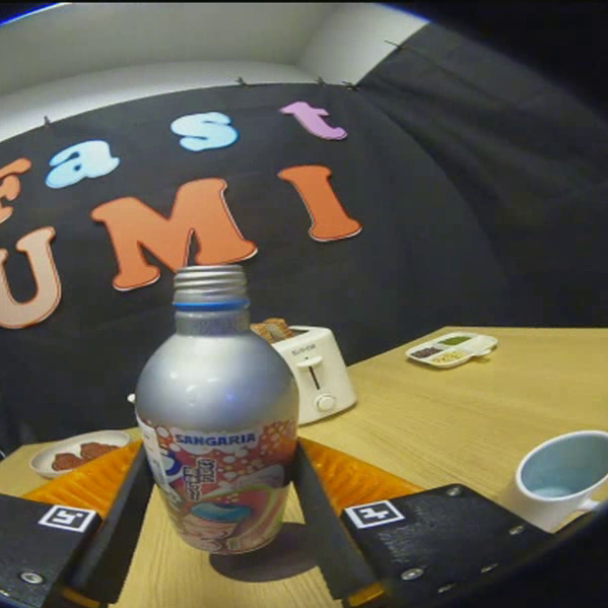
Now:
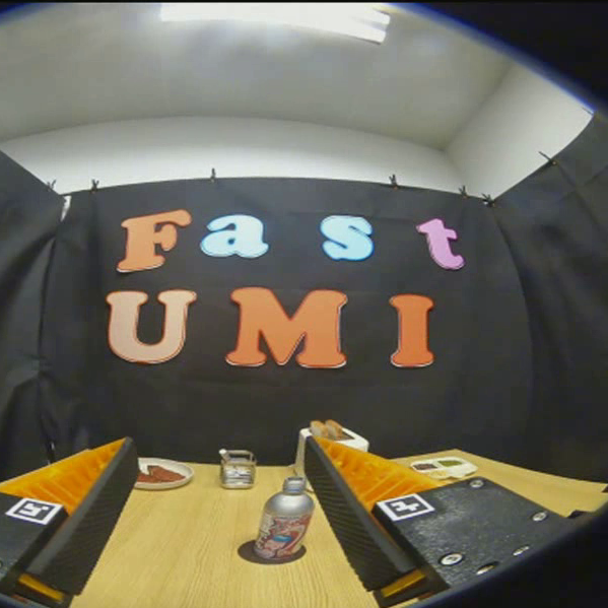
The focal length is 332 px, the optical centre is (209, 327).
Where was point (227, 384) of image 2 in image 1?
[131, 315]
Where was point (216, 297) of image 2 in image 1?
[77, 225]
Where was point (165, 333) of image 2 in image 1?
[38, 281]
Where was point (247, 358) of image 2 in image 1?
[137, 278]
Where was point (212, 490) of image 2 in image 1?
hidden
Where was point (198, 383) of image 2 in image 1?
[100, 326]
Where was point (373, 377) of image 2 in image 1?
[298, 260]
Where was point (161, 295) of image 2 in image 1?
[19, 244]
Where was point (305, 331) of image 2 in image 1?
[191, 228]
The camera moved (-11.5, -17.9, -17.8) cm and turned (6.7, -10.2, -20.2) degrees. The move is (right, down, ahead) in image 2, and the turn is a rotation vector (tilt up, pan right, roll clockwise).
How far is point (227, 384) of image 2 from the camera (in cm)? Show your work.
Match in image 1: (131, 315)
Lens distortion: too large to triangulate
Estimated depth ≈ 101.5 cm
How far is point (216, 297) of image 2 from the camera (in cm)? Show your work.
Match in image 1: (77, 225)
Lens distortion: too large to triangulate
Estimated depth ≈ 106.2 cm
